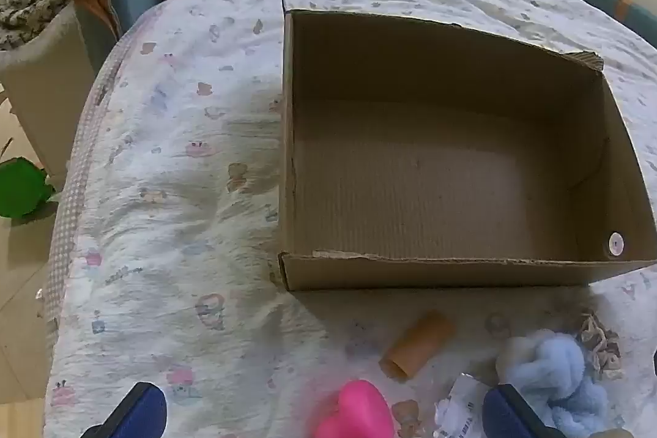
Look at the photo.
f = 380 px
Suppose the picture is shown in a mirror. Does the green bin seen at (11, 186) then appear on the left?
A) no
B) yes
A)
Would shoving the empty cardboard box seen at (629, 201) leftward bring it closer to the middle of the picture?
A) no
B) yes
B)
